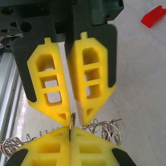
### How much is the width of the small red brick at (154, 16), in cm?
About 3.5 cm

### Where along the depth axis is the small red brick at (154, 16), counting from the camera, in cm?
About 34.8 cm

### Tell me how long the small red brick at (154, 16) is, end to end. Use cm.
About 6.8 cm

